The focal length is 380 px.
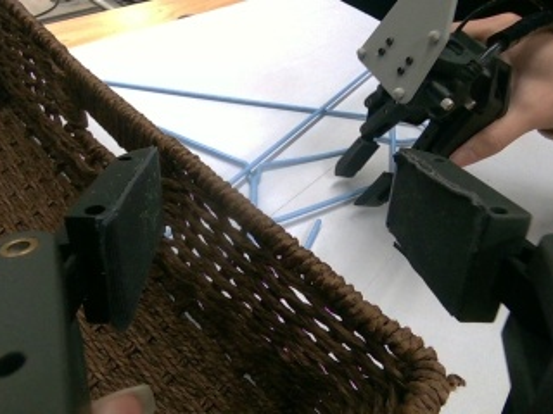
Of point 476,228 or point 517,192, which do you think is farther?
point 517,192

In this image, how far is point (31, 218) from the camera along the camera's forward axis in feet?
0.813

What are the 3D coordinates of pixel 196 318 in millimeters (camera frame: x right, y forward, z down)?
(-51, 231, 70)

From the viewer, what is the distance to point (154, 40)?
1.429 ft

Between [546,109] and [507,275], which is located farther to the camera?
[546,109]

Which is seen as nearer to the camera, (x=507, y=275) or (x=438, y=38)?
(x=507, y=275)

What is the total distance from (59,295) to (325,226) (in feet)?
0.858

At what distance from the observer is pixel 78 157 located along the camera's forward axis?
237 mm

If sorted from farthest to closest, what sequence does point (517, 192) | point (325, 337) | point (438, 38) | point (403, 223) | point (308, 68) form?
point (308, 68), point (517, 192), point (438, 38), point (325, 337), point (403, 223)

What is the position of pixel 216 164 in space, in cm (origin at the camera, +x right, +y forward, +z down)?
(-5.3, 32.6, -3.7)

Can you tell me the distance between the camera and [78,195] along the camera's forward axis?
0.880ft

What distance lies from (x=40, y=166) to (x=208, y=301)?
0.608 feet

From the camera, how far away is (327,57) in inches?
19.57

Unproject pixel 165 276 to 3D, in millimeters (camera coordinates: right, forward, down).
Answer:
(-73, 240, 46)

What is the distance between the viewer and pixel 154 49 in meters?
0.423

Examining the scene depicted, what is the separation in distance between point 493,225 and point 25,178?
301 millimetres

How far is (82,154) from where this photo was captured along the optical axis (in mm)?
234

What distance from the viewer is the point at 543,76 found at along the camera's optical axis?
0.253 meters

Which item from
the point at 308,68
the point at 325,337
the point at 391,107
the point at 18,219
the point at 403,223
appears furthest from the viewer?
the point at 308,68

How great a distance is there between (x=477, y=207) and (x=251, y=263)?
10.3 centimetres

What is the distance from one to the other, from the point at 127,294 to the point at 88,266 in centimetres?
1.2

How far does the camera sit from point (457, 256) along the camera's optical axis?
88 mm

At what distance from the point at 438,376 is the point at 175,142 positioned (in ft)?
0.456
